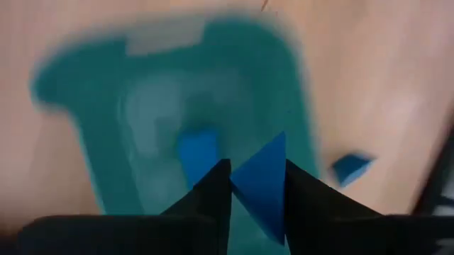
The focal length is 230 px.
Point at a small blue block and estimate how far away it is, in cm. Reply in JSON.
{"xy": [350, 166], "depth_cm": 28.7}
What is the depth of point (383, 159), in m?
0.309
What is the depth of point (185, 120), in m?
0.228
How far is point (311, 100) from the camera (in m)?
0.276
